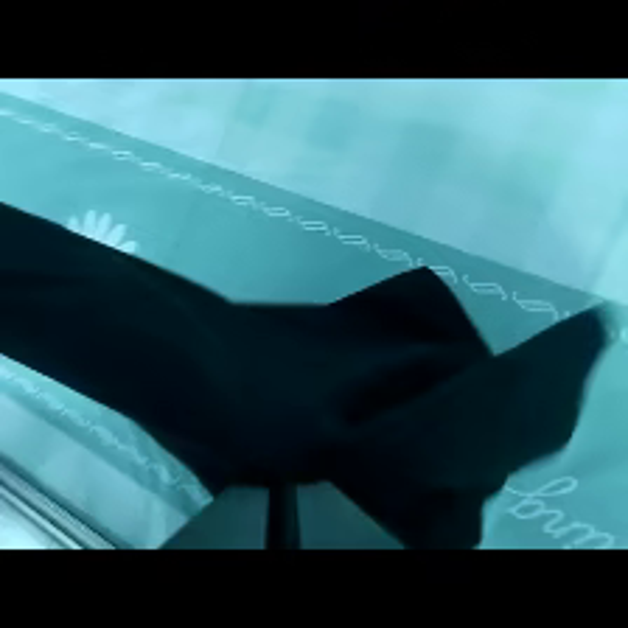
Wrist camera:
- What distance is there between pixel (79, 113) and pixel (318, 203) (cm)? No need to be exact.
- 28 centimetres
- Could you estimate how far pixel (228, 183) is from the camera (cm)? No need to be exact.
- 54 centimetres
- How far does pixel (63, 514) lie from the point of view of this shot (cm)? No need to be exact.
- 58 centimetres
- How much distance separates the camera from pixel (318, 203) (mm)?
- 500 millimetres
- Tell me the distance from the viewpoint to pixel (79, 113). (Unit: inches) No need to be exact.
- 25 inches
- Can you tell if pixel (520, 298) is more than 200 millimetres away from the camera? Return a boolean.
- true
